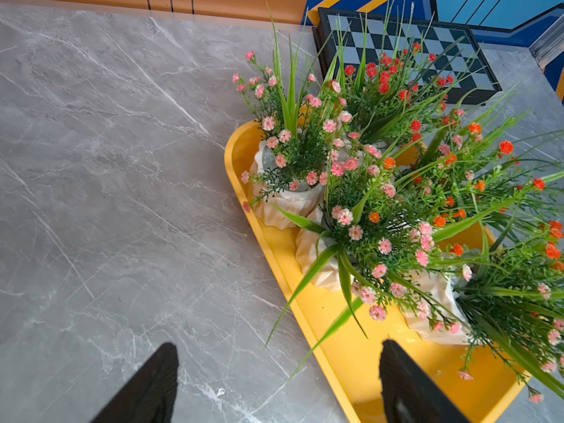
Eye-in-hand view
The shallow yellow plastic storage box at 348,354 is located 26.4 cm from the end effector's fingertips.
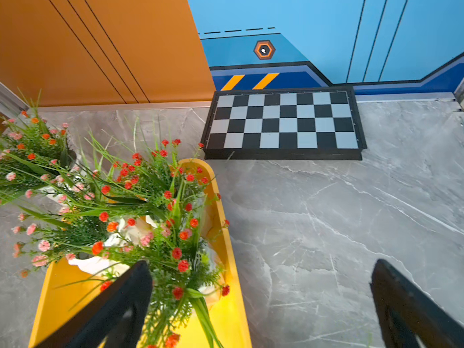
The checkered board at 299,123 is located 37.4 cm from the end effector's fingertips.
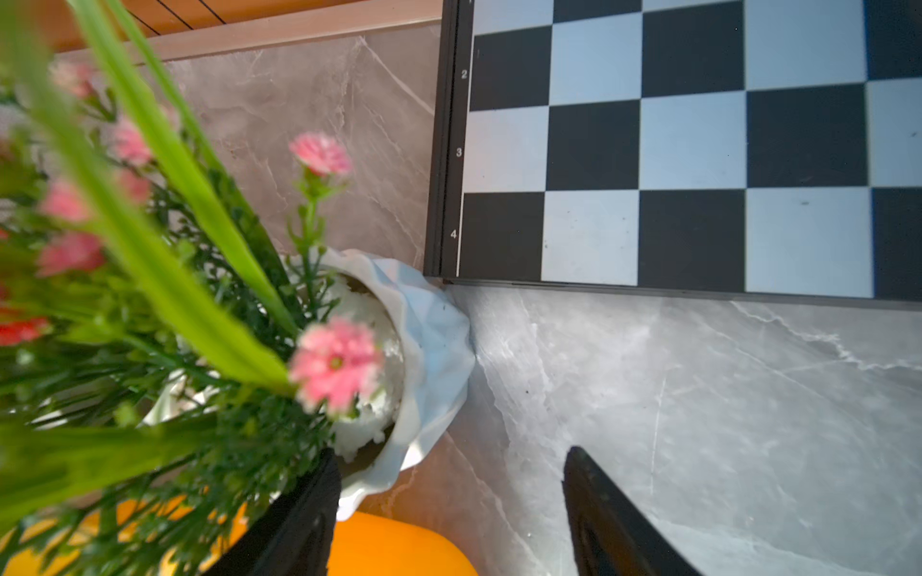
The black-and-grey checkered board at 693,142 is located 14.1 cm from the end effector's fingertips.
